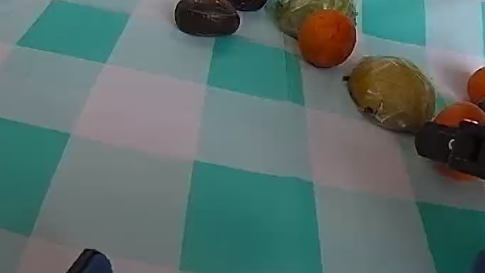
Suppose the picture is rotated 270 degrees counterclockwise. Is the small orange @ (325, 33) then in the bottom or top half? bottom
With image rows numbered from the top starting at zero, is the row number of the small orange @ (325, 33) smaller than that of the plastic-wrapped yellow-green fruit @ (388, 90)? yes
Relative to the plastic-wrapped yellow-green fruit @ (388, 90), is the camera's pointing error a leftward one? yes
